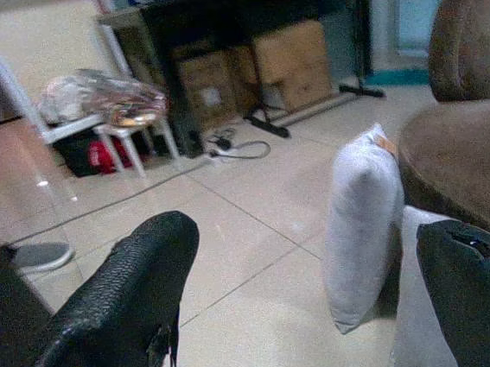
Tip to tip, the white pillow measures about 0.469 meters.
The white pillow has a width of 0.134 meters.
